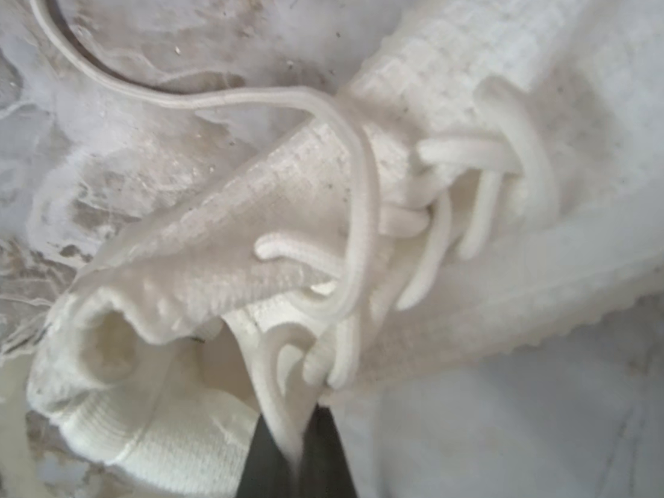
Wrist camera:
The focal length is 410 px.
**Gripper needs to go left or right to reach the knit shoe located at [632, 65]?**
Right

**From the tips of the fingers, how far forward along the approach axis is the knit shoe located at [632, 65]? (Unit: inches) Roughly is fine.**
1 in

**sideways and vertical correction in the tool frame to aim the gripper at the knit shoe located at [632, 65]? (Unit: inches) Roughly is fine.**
3 in right / 3 in up

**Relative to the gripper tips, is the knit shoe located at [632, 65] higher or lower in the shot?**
Higher

